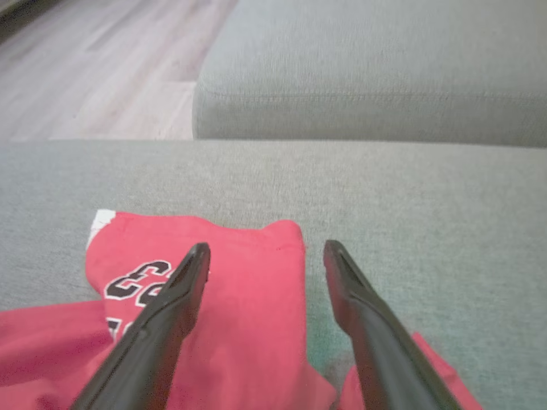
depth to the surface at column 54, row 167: 261mm.
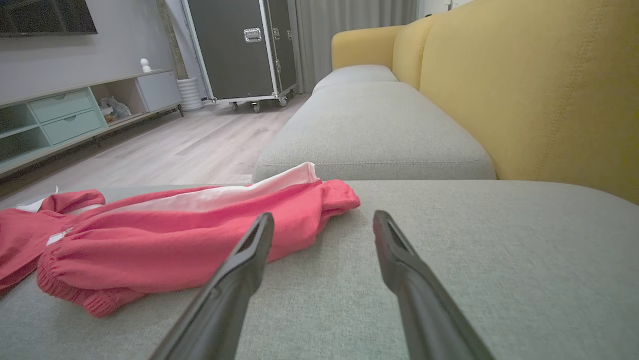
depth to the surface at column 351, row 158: 537mm.
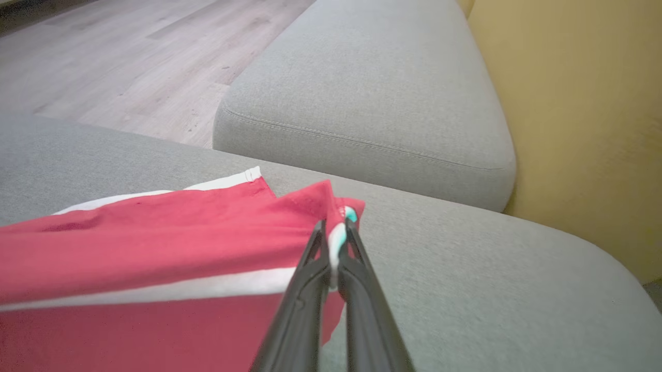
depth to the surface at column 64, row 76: 1042mm.
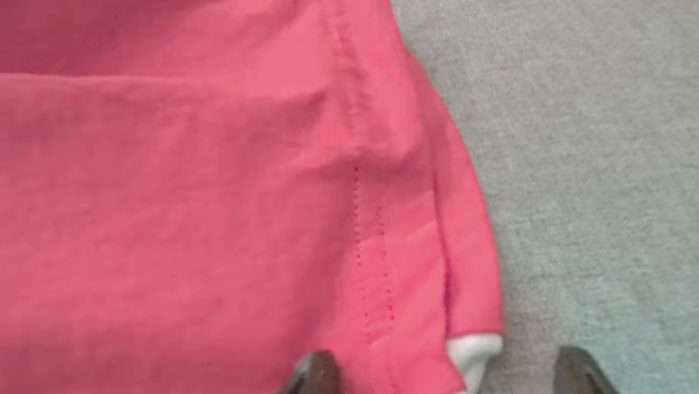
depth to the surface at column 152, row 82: 139mm.
